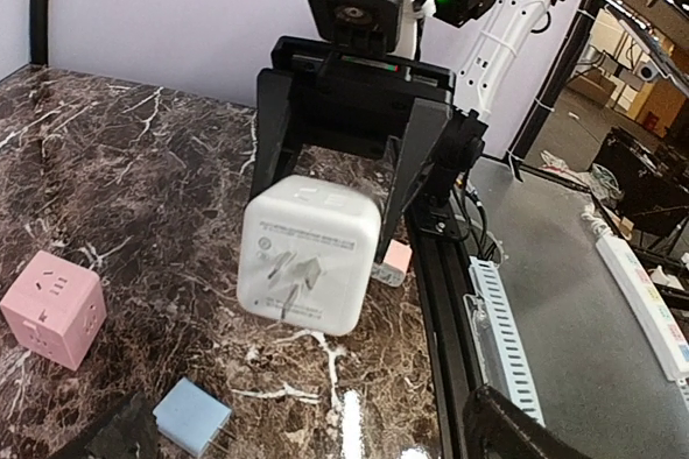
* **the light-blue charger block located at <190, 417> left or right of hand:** left
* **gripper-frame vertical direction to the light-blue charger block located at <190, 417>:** down
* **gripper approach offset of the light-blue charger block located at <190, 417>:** 4 in
